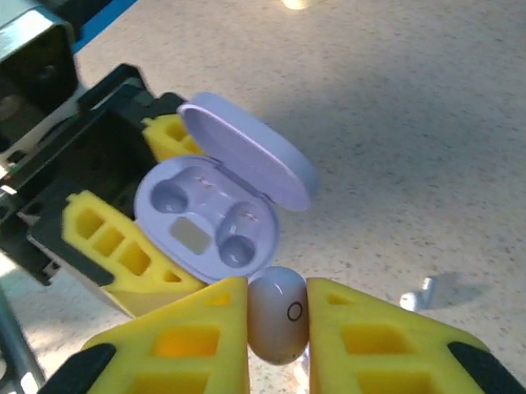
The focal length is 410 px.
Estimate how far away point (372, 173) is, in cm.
38.5
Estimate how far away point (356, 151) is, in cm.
40.2
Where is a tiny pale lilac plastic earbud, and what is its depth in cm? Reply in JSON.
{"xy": [277, 311], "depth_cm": 8.5}
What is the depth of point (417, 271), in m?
0.330
